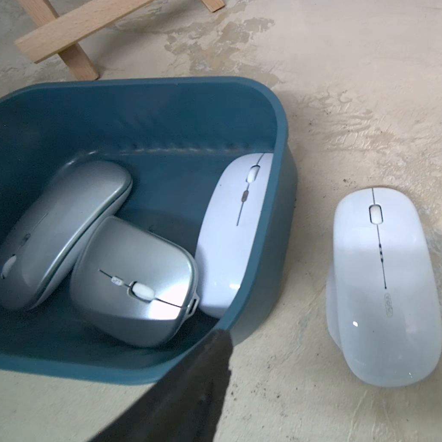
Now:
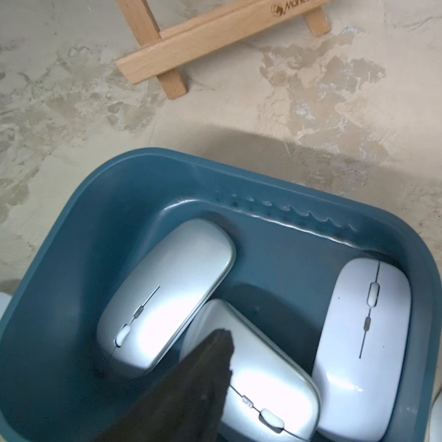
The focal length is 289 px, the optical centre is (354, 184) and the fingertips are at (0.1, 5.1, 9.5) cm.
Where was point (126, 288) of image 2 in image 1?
[18, 226]
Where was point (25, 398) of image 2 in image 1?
out of view
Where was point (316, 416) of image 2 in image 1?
[190, 283]
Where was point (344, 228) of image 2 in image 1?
[233, 136]
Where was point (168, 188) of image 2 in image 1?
[66, 140]
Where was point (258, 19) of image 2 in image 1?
out of view
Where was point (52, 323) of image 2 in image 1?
out of view
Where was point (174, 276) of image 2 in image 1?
[63, 202]
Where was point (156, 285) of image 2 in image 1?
[44, 213]
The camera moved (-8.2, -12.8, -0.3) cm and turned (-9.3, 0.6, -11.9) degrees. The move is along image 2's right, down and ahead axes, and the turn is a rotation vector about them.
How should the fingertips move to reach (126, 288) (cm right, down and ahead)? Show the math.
Same point in image 1: (18, 226)
Lens distortion: small
Without the rotation = (18, 226) rotated by (9.3, -0.6, 11.9) degrees = (11, 108)
Parallax in y = 108 − 288 = -180 px
Pixels from centre = 108 − 184 = -76 px
Depth = (focal length × move down − pixels from centre × move ahead) / parallax = (289 × (-12.8) − (-76) × (-0.3)) / (-180) = (-3699.2 − 22.8) / (-180) = -3722 / (-180) = 20.7 cm
Right of the camera ≈ -16.4 cm
Down from the camera ≈ 7.0 cm
Offset = (right, down, depth) − fingertips = (-16.4, 7.0, 20.7) − (0.1, 5.1, 9.5) = (-16.5, 1.9, 11.2) cm
Would closing now pinch that exact spot? no
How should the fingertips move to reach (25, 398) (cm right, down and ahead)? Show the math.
Same point in image 1: out of view, so can't triangulate
Depth ≈ 16.4 cm
Right of the camera ≈ -18.7 cm
Down from the camera ≈ 11.4 cm
Offset = (right, down, depth) − fingertips = (-18.7, 11.4, 16.4) − (0.1, 5.1, 9.5) = (-18.8, 6.3, 6.9) cm
Would closing now pinch that exact spot? no
